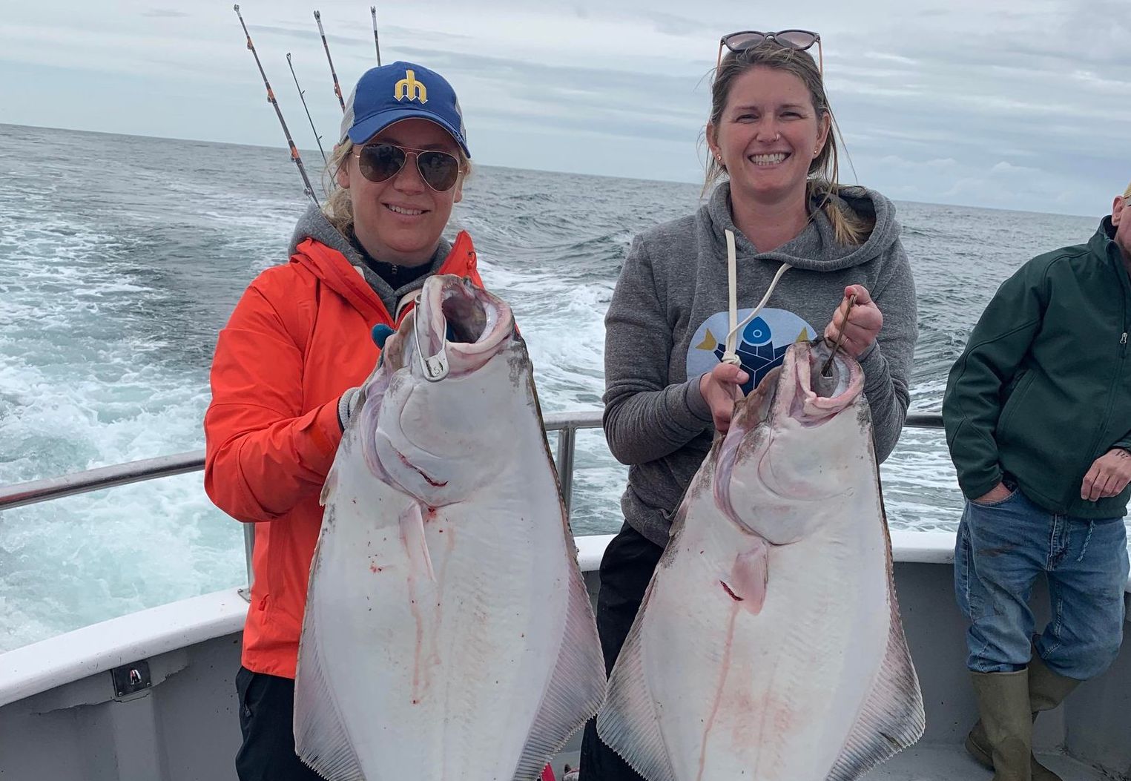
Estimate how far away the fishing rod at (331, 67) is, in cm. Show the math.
Edges: (315, 10), (343, 111)
Physical size ≈ 32.3 cm
Size in pixels = √((343 - 315)² + (111 - 10)²) = 105 px
Focal length ≈ 870 px
Depth = focal length × physical size / size in pixels = 870 × 32.3 / 105 = 267.6 cm
